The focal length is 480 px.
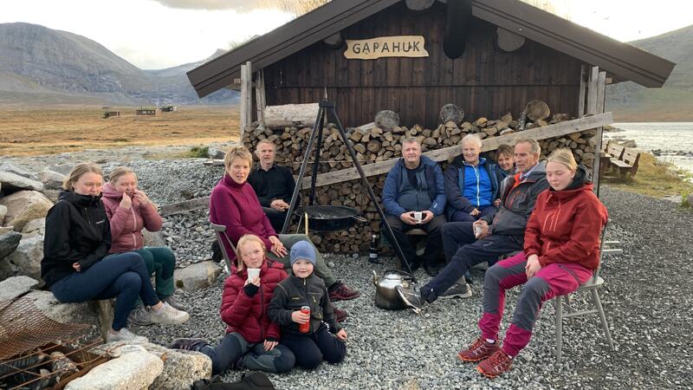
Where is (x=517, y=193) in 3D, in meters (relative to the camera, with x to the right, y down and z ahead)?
(1.67, -0.01, 4.71)

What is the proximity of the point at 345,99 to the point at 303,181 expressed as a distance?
146 cm

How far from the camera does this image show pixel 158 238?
20.8 feet

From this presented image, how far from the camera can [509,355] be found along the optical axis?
3.76m

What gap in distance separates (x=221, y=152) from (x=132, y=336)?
42.4ft

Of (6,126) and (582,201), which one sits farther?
(6,126)

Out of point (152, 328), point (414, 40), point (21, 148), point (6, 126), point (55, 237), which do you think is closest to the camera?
point (55, 237)

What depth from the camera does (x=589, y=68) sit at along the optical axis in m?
6.82

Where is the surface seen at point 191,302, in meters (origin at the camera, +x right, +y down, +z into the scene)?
(-1.67, 1.15, 5.19)

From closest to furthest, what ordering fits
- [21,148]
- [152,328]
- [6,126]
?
[152,328], [21,148], [6,126]

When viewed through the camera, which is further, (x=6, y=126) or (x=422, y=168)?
(x=6, y=126)

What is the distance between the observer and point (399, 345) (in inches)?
167

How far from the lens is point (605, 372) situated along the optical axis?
3.82 metres

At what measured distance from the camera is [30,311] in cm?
368

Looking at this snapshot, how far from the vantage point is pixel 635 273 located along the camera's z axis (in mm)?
6242

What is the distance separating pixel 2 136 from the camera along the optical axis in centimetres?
3475

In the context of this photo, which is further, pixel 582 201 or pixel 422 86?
pixel 422 86

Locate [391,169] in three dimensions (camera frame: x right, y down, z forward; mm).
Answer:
(580, -326, 6168)

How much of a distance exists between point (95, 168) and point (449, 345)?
3355mm

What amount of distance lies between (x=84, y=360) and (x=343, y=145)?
4.58 m

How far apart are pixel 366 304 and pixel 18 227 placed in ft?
13.9

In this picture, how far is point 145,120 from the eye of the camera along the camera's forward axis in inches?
2564

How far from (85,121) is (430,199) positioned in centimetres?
6397
